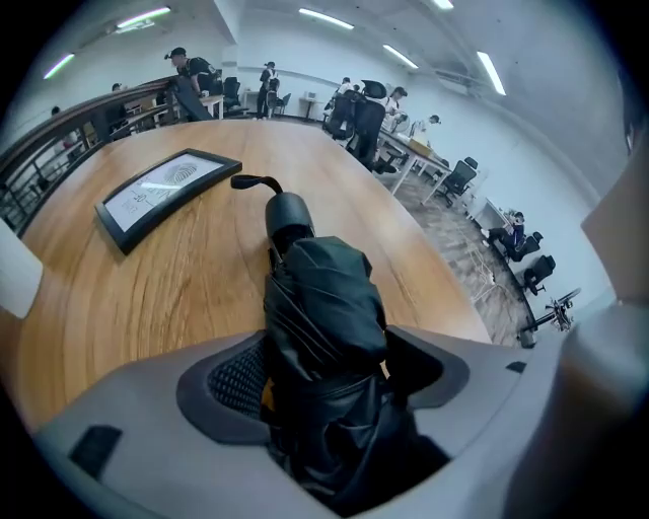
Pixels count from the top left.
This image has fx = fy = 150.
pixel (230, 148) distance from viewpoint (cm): 28.3
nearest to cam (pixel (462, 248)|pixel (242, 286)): pixel (242, 286)
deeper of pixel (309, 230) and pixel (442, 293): pixel (442, 293)
